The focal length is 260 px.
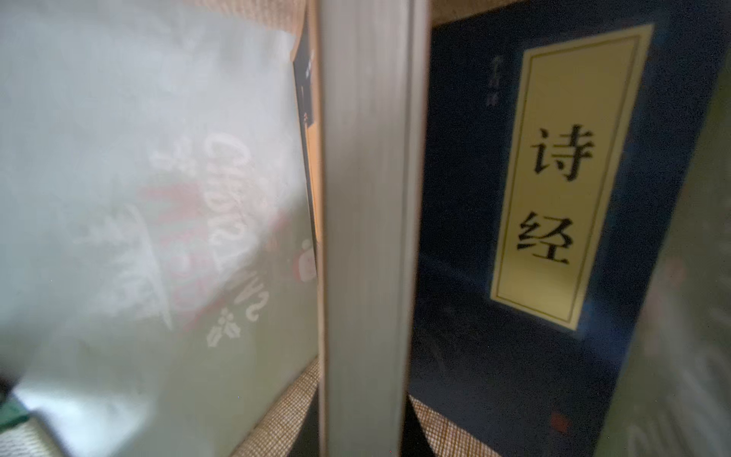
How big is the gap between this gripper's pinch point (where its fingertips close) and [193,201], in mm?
96

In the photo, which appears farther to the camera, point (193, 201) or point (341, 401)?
point (193, 201)

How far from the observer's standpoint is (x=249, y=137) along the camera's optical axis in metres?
0.118

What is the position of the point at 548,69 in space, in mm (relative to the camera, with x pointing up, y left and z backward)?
(44, -58, -78)

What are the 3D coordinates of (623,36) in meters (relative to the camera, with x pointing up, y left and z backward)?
(0.046, -0.070, -0.067)

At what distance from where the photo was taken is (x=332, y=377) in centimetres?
5.2

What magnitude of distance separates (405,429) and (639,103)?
99mm

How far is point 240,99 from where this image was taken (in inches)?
4.27

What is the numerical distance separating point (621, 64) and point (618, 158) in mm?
23

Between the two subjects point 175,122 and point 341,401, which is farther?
point 175,122

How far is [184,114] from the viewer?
0.322ft

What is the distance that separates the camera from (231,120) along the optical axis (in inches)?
4.33

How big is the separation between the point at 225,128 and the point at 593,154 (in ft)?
0.435

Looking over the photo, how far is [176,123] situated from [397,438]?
119mm

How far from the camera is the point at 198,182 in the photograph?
0.110 metres

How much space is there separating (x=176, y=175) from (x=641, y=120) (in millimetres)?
154

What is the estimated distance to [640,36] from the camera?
6.6cm

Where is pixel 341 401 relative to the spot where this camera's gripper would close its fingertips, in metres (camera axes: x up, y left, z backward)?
(0.017, 0.004, 0.042)

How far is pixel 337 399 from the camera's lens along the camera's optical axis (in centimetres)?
5.3

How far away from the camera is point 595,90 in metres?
0.072

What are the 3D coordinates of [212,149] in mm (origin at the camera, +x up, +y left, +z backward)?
(30, 62, -109)
